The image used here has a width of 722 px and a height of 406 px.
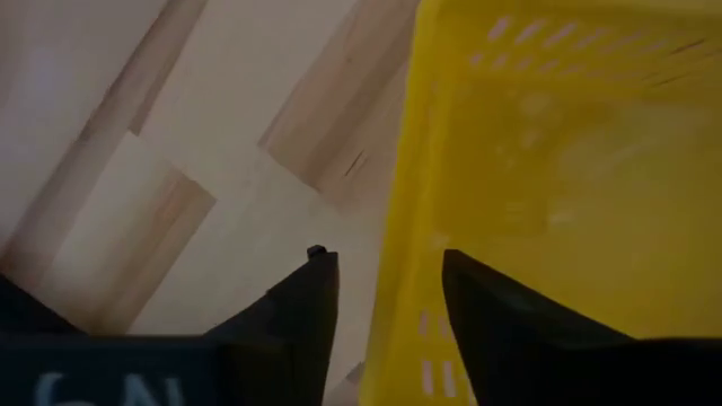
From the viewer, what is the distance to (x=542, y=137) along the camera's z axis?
121 millimetres

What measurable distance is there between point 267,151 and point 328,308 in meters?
0.07

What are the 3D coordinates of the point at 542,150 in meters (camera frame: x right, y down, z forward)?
(0.060, -0.019, 0.122)

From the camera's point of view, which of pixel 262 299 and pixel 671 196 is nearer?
pixel 262 299

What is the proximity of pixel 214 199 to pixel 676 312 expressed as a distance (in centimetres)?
17.6

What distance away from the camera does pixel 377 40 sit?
0.12 m

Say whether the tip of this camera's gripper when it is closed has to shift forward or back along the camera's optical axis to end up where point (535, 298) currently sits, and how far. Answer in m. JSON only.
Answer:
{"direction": "back", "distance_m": 0.034}

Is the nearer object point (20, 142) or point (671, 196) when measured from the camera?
point (671, 196)

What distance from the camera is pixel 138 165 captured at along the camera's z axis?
0.14 m

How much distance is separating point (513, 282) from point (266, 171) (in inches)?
3.74

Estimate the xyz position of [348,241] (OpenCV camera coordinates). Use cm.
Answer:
(-0.6, 1.4, 14.2)

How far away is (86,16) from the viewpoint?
5.15 inches

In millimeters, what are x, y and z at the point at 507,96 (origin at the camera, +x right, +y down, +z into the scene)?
(46, -36, 118)

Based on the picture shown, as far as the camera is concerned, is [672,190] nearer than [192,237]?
Yes

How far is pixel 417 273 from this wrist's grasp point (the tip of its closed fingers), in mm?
29

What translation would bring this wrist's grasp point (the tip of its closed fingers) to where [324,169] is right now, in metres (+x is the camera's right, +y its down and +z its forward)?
(-0.025, -0.033, 0.027)

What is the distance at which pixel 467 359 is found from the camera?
0.09m

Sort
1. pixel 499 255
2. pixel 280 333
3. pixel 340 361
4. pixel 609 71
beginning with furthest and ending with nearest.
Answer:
pixel 340 361 > pixel 499 255 > pixel 609 71 > pixel 280 333

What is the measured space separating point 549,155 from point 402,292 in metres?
0.07

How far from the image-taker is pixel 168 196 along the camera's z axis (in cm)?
14.5

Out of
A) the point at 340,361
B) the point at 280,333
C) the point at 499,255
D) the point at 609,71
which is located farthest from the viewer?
the point at 340,361

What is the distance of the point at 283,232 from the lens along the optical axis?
0.14 meters

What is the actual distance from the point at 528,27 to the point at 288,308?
10.4cm

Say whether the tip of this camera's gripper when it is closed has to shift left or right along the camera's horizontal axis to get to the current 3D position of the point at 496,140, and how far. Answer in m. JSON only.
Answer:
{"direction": "right", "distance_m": 0.034}

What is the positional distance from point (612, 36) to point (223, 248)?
153 mm

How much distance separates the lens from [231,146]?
137 millimetres

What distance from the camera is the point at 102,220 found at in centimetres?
15.0
